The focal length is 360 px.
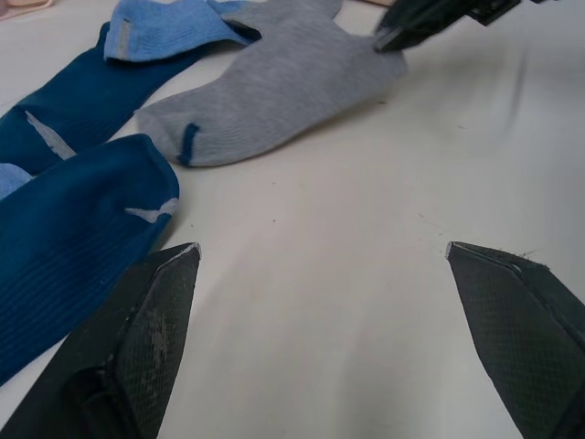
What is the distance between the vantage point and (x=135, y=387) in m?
0.06

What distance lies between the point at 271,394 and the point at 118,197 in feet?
0.40

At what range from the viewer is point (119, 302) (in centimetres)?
6.7

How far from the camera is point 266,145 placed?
0.757 feet

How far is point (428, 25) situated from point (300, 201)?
0.14m

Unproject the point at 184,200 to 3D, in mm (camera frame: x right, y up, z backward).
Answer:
(-60, 10, -203)

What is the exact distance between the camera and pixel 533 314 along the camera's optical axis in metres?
0.07

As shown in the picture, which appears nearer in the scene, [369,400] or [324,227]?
[369,400]

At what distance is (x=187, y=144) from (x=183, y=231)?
2.50 inches

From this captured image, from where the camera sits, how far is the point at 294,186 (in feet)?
0.69

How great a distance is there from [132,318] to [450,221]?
0.18 m

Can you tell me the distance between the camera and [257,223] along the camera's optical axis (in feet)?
0.63

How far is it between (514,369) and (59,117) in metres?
0.27

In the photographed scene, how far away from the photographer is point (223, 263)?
176 mm

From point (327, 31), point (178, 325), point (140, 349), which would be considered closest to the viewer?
point (140, 349)

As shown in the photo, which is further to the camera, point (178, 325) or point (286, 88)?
point (286, 88)

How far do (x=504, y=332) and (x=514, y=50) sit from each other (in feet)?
1.18

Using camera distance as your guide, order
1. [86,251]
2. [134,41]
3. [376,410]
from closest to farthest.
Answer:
[376,410], [86,251], [134,41]

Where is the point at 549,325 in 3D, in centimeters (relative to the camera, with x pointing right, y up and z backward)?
(4.4, -1.8, -6.2)

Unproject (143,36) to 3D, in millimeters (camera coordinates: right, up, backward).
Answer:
(-121, 150, -295)

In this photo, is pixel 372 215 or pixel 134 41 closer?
pixel 372 215

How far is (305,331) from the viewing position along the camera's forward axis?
6.08 inches

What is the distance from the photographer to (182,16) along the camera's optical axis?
319 millimetres
